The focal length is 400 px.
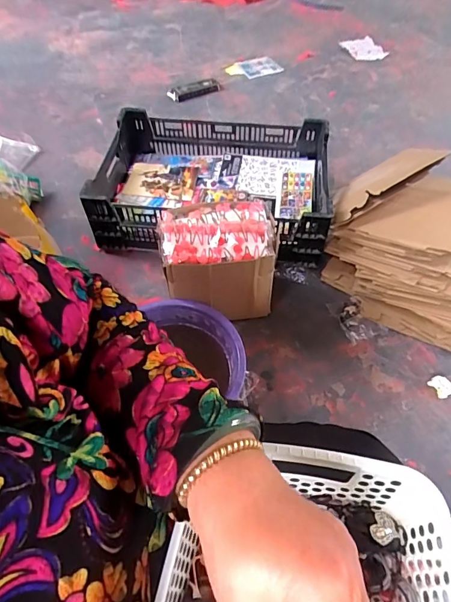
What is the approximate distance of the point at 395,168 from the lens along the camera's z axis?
971 millimetres

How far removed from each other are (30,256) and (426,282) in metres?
0.825

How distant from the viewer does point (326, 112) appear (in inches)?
59.27

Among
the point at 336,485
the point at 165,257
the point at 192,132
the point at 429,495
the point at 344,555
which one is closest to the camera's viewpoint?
the point at 344,555

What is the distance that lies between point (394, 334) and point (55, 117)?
1.476m

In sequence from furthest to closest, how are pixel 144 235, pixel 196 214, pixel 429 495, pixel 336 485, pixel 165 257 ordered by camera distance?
pixel 144 235 > pixel 196 214 > pixel 165 257 > pixel 336 485 > pixel 429 495

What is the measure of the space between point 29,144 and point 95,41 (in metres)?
0.904

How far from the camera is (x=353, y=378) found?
88.0cm

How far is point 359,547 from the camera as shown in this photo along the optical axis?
315 millimetres

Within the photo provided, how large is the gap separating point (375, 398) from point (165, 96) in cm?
141.0

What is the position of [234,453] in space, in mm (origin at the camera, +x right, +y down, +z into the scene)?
(5, 87, 228)

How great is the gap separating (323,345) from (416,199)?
1.315 feet

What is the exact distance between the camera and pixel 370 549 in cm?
31.3

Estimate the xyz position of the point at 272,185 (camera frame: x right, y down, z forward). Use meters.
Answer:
(0.134, -0.334, 1.153)

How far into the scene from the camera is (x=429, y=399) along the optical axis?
2.817 ft

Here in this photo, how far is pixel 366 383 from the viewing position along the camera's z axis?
0.875m

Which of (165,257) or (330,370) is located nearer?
(165,257)

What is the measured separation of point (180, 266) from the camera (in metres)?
0.780

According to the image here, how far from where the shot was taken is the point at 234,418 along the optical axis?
236 mm

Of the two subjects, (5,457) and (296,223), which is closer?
(5,457)

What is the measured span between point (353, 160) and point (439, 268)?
2.057 ft

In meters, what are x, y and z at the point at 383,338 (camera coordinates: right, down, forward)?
(0.371, 0.087, 0.937)

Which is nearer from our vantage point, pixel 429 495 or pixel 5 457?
pixel 5 457
